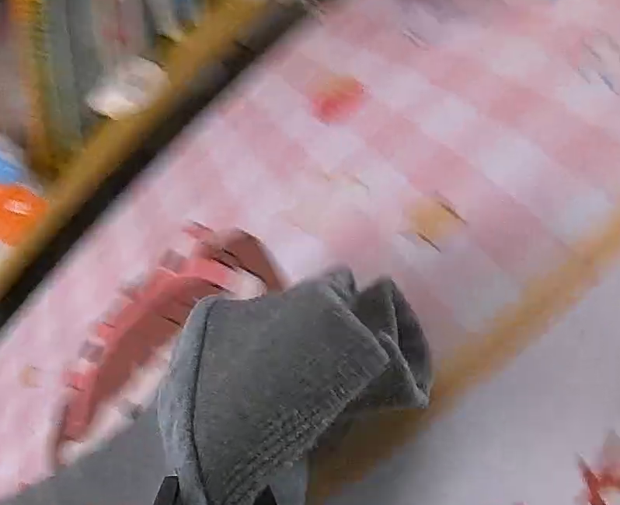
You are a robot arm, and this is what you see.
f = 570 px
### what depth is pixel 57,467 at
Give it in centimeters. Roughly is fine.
Roughly 32 centimeters.

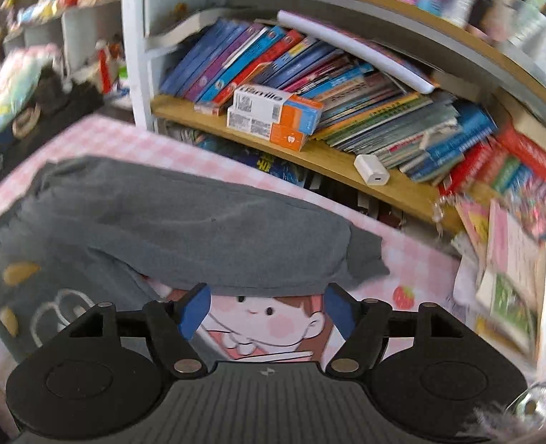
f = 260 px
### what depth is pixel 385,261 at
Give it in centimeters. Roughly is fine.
Roughly 37 centimeters.

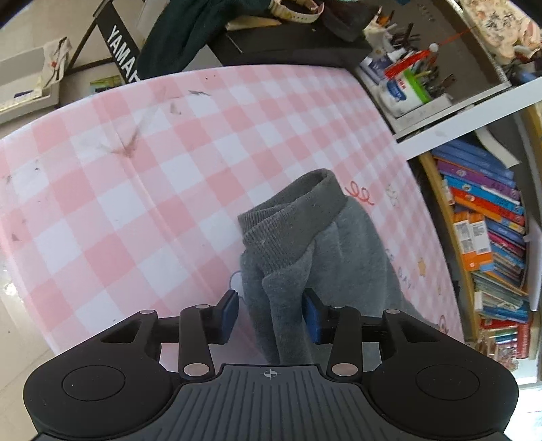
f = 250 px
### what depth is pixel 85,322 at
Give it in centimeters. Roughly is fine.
Roughly 11 centimeters.

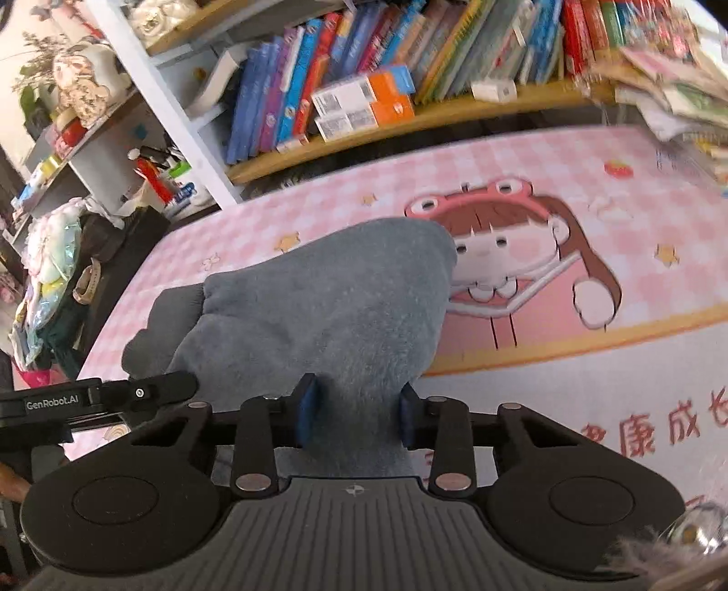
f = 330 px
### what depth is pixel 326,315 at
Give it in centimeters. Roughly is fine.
Roughly 15 centimeters.

